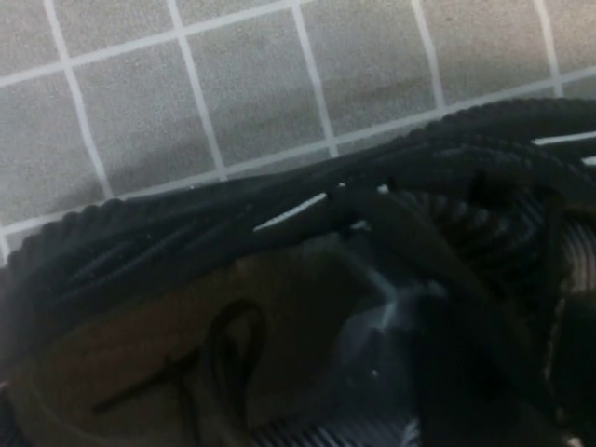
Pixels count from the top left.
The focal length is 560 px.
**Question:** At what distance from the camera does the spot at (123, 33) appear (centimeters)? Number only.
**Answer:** 18.6

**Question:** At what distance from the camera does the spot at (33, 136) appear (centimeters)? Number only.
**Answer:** 18.8

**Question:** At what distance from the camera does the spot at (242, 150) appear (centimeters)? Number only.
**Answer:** 19.0

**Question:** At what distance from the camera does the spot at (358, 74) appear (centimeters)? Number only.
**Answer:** 18.8

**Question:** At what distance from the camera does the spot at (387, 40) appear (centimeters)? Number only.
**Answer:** 18.8

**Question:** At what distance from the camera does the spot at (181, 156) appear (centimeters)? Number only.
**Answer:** 18.9

